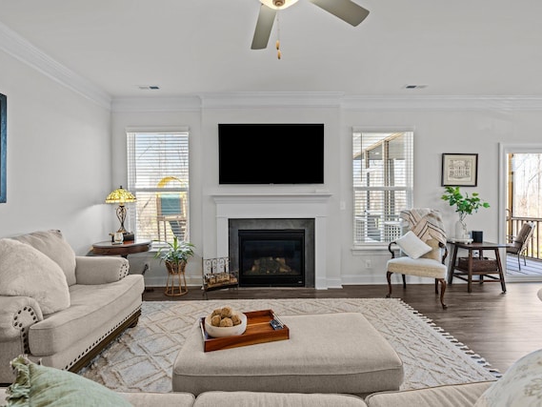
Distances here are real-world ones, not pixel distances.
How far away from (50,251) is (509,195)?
586 cm

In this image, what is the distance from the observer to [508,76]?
407 centimetres

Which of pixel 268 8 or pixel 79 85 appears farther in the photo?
pixel 79 85

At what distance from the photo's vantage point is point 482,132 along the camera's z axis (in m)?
4.97

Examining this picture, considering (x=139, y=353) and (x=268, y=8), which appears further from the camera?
(x=139, y=353)

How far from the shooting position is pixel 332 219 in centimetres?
480

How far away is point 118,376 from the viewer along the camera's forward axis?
2.38 metres

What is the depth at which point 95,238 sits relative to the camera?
4496 millimetres

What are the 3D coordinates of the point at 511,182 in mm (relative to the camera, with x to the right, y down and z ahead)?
(3544, -309, 5119)

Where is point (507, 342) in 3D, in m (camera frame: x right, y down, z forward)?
(2.01, 1.18, 2.95)

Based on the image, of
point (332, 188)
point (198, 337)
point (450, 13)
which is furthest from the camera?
point (332, 188)

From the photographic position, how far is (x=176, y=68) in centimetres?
376

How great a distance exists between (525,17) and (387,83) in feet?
5.45

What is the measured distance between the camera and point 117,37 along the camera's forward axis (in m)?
3.04

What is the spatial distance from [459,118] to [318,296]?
10.6 feet

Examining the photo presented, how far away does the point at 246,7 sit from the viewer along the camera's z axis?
257 centimetres

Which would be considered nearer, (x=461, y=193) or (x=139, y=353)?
(x=139, y=353)

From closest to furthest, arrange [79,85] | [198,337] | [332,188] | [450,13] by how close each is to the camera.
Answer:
[198,337] → [450,13] → [79,85] → [332,188]

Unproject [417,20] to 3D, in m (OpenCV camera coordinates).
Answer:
(1.18, -1.47, 2.79)

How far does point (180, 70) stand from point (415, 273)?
11.7ft

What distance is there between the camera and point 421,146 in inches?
195

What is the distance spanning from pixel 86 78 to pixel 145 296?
8.98 feet

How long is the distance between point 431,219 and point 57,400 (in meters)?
4.55
